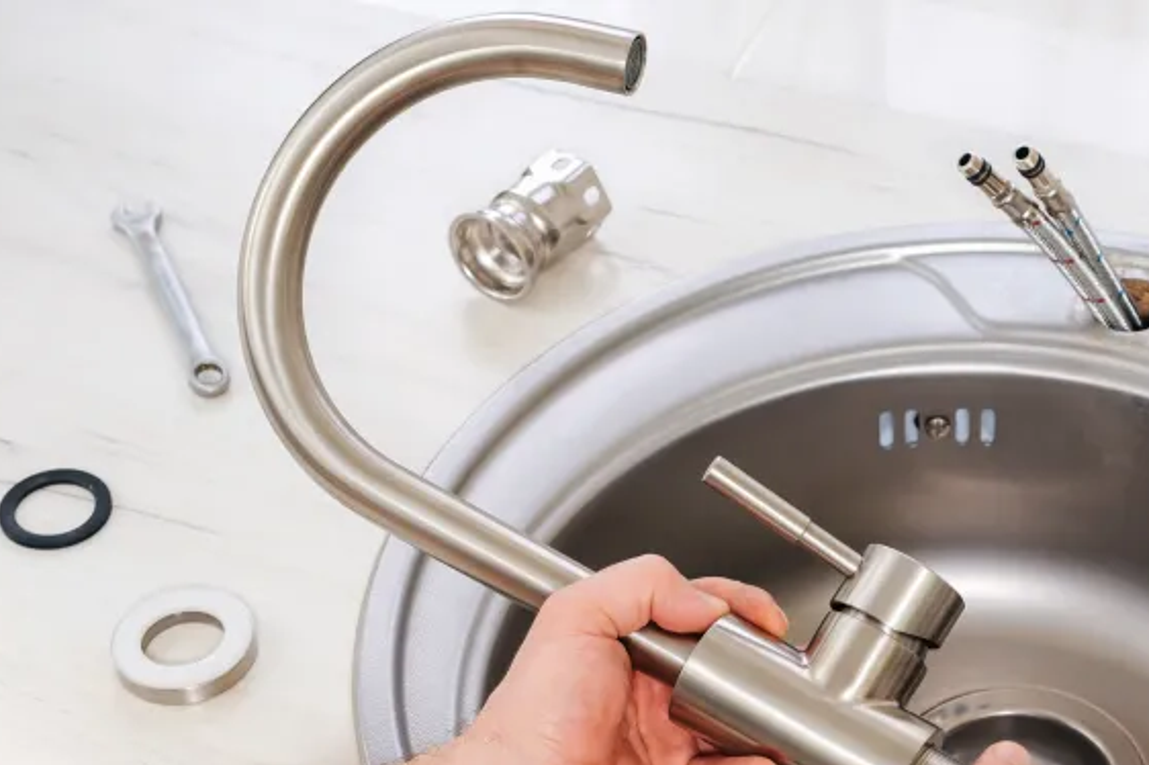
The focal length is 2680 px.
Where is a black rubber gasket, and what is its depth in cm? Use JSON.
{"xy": [56, 536], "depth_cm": 112.8}
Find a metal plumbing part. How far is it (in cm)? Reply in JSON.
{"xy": [706, 671], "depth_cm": 102.4}
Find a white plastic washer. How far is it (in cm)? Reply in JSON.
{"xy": [191, 671], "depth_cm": 107.3}
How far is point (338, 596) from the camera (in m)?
1.107
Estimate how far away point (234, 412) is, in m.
1.175
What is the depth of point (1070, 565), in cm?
127.7
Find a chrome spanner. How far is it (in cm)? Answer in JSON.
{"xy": [172, 295], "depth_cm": 121.1}
